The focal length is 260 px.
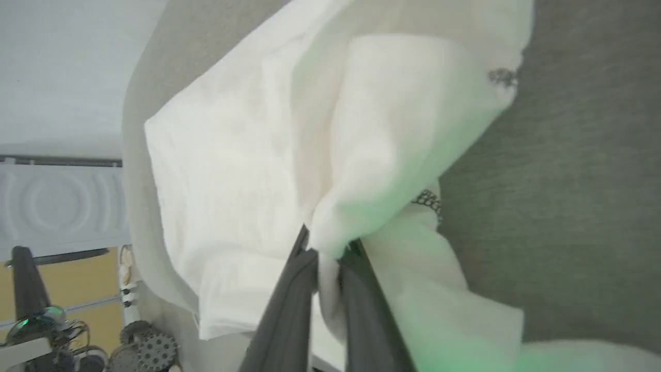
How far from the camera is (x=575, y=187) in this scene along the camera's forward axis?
85 mm

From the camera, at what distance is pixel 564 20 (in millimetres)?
79

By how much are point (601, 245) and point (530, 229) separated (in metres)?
0.021

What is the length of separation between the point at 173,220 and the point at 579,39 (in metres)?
0.321

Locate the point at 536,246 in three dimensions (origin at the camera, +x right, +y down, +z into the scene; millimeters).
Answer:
(77, 22, 93)

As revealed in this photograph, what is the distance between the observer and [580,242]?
85mm

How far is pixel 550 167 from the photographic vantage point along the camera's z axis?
8.8 cm

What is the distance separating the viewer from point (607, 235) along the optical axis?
8.0cm

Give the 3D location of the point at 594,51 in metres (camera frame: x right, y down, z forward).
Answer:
(0.087, -0.044, 0.078)

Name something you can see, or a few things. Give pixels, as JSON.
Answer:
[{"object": "garment", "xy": [232, 154]}]

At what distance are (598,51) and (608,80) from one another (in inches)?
0.40

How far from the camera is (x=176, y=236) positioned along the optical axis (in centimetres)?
26.4

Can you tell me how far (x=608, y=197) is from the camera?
8.0cm

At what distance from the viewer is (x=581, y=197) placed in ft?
0.276
